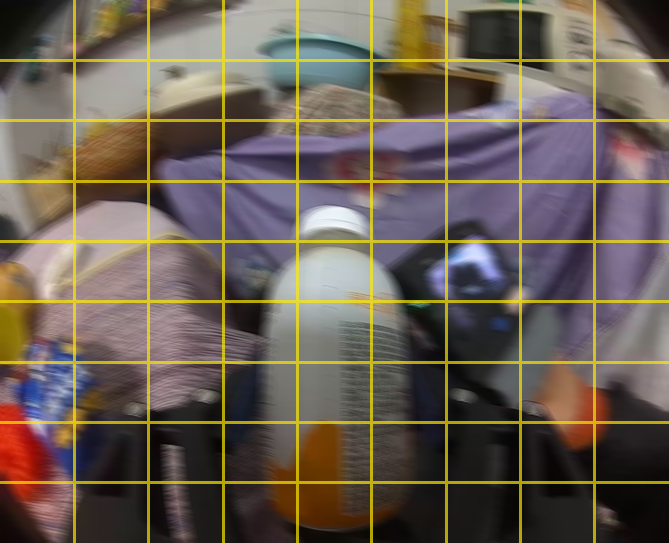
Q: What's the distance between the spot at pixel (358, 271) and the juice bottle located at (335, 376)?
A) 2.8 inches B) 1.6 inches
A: B)
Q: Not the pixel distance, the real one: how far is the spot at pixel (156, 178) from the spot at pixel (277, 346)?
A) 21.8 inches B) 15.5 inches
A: A)
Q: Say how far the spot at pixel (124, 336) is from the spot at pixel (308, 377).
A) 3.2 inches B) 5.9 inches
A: B)
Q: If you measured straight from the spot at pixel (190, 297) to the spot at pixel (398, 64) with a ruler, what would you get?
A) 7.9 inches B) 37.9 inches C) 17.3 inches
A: B)
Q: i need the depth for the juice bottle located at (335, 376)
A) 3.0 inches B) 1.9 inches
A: A)
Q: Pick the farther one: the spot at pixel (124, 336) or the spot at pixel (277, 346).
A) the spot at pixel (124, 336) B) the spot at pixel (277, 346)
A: A)
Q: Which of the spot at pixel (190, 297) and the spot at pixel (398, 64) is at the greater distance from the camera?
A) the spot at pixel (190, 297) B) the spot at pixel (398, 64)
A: B)
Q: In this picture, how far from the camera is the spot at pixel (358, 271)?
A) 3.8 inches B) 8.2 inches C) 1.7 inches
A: A)
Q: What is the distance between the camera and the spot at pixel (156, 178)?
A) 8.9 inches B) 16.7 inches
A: B)
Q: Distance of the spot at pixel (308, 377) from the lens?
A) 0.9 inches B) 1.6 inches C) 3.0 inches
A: C)
